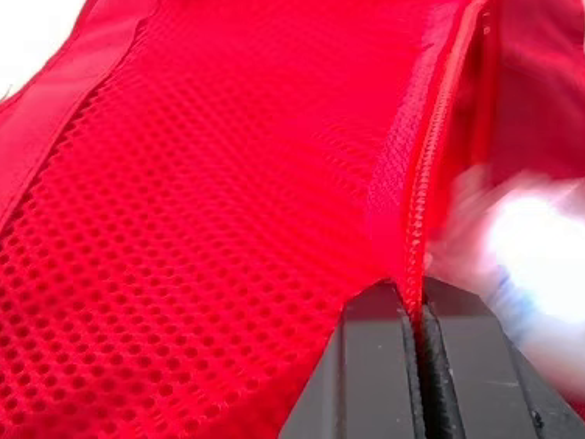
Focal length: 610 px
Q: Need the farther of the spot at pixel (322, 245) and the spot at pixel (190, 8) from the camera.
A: The spot at pixel (190, 8), by depth.
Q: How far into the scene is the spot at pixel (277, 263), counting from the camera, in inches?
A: Estimated at 4.8 inches.
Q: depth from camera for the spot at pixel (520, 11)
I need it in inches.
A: 7.2 inches from the camera.
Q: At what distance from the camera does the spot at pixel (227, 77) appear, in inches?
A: It's 6.4 inches away.
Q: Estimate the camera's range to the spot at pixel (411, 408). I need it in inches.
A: Somewhere near 2.5 inches.
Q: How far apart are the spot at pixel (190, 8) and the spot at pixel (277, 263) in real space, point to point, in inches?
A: That's roughly 3.7 inches.
